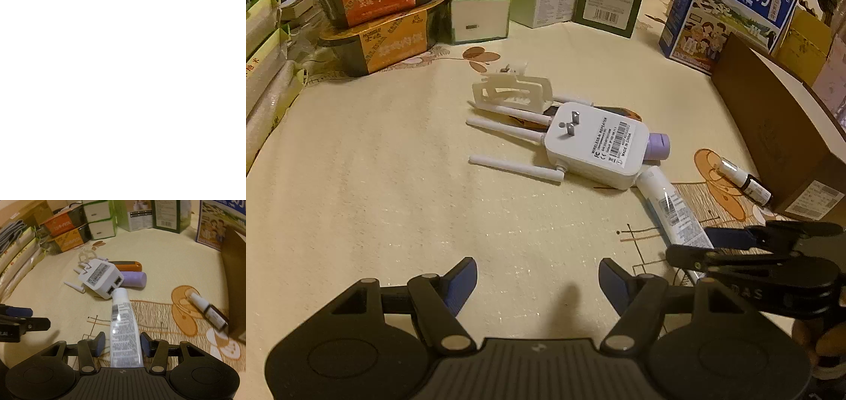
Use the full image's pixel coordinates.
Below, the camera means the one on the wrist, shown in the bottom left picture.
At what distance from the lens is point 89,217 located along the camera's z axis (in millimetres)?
367

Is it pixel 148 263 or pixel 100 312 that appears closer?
pixel 100 312

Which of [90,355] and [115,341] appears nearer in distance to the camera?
[90,355]

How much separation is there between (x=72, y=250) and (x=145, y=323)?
413 mm

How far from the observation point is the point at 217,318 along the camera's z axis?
0.141m

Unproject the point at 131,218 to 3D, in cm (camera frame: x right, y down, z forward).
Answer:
(3.4, -33.9, 41.0)

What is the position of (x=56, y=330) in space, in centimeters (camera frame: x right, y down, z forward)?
(-12.2, 5.4, 19.1)

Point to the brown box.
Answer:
(234,285)

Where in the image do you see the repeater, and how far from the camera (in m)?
[100,277], 0.198 m

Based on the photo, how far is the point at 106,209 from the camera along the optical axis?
0.347m

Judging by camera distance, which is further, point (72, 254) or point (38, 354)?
point (72, 254)

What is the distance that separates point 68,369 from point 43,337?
18.3 cm

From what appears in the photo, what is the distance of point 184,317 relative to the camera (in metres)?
0.174

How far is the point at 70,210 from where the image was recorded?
307 millimetres

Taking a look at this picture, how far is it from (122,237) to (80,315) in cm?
35.8

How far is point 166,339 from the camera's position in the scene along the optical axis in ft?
0.510

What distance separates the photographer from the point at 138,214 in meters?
0.406

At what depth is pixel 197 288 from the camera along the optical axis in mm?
209

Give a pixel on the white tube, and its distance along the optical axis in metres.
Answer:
(123, 331), 0.124 metres

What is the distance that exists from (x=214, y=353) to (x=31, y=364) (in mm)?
207
